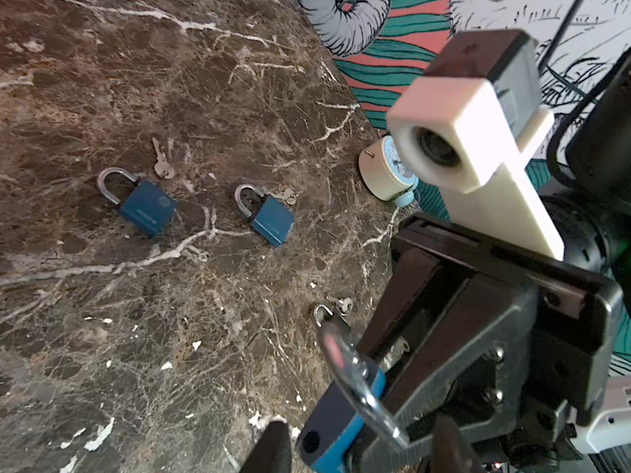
Suppose the image is cut in two down the middle and only the right piece is saved. Is the padlock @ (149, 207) in the saved piece? no
If a right-to-left scan line sweeps across the photo, does it pass the gripper after or before the key @ (164, 171)? before
